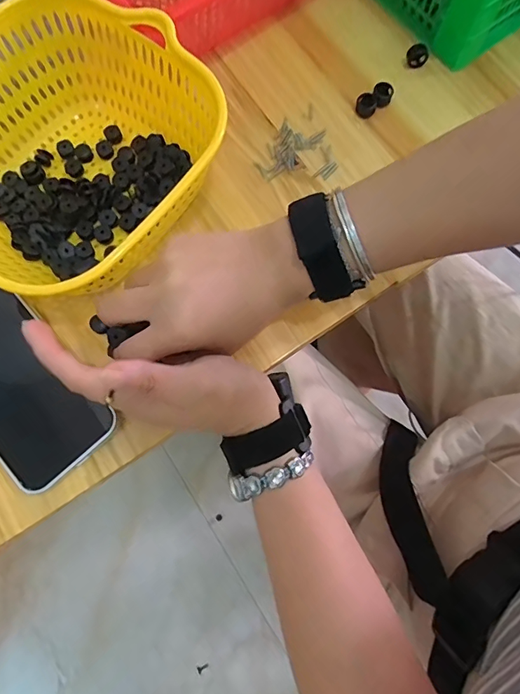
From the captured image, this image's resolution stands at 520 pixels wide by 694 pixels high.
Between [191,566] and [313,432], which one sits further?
[191,566]

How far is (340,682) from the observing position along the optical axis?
25.5cm

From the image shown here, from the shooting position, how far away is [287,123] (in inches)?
14.86

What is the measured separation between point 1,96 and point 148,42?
0.12 meters

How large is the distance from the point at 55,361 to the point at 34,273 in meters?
0.10

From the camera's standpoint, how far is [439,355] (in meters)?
0.49

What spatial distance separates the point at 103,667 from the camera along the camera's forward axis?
944 millimetres

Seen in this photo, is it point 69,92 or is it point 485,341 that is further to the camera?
point 485,341

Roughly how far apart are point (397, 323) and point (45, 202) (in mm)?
386

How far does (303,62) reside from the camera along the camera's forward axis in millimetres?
392

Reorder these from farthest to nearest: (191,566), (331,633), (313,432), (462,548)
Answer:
1. (191,566)
2. (313,432)
3. (462,548)
4. (331,633)

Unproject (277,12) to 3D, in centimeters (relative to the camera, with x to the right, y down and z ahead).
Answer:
(1.6, -30.4, 40.3)

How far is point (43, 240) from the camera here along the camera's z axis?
33.8 centimetres

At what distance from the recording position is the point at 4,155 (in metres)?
0.35

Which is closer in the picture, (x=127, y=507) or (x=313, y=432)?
(x=313, y=432)

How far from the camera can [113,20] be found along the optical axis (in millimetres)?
310

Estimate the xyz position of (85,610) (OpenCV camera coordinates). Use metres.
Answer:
(-0.379, 0.573, 0.966)

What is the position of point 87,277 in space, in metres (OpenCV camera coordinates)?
(-0.106, -0.042, 0.271)

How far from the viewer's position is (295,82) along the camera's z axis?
1.270 ft

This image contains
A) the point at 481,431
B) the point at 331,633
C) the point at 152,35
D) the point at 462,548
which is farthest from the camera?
the point at 481,431

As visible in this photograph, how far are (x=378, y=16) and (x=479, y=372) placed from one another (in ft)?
1.16

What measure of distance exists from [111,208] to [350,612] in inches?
13.03

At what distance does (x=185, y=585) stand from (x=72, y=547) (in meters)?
0.26
